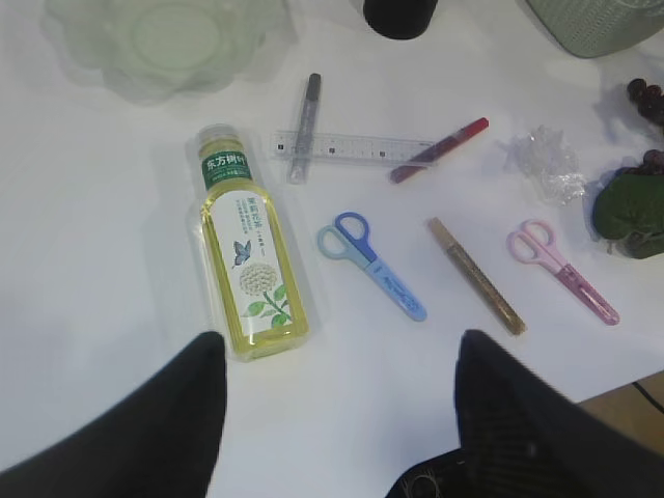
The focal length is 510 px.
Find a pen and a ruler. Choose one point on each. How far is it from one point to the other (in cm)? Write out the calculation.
Pen: pixel (448, 243), depth ≈ 47.7 cm
Ruler: pixel (349, 149), depth ≈ 51.1 cm
Difference in the image plane ≈ 13.1 cm
Depth difference = 51.1 − 47.7 = 3.4 cm
Straight-line distance = √(difference in the image plane² + depth difference²) = √(13.1² + 3.4²) = 13.5 cm
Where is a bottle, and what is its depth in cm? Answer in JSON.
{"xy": [266, 319], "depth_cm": 37.6}
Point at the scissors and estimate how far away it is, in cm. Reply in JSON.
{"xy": [545, 256], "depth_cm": 49.1}
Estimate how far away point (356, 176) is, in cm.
50.4
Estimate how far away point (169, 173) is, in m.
0.479
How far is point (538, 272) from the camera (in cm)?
49.0
